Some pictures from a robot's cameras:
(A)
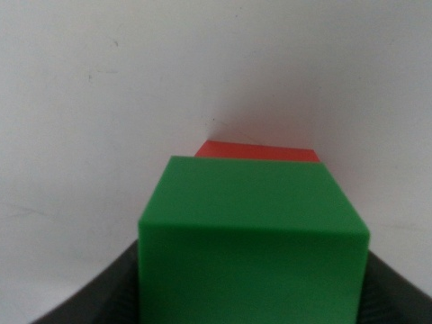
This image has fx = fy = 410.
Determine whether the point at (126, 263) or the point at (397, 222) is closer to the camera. point at (126, 263)
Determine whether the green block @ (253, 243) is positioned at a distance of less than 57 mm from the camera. no
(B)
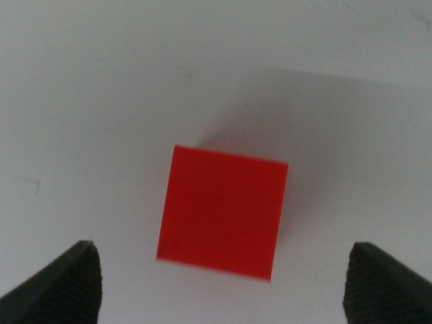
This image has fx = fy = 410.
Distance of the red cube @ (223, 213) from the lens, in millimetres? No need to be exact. 169
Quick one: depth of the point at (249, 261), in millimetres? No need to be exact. 168
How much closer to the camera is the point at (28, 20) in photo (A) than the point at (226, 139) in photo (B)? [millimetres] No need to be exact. 45
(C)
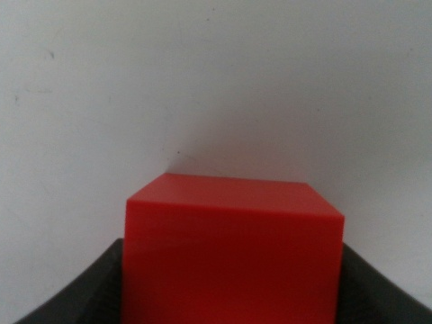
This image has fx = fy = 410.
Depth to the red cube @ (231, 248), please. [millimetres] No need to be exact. 94
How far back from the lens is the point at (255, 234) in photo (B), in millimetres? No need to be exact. 168
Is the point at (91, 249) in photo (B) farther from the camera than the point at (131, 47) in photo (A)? no
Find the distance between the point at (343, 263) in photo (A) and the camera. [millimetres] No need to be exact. 92
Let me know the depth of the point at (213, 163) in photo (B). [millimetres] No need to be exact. 171
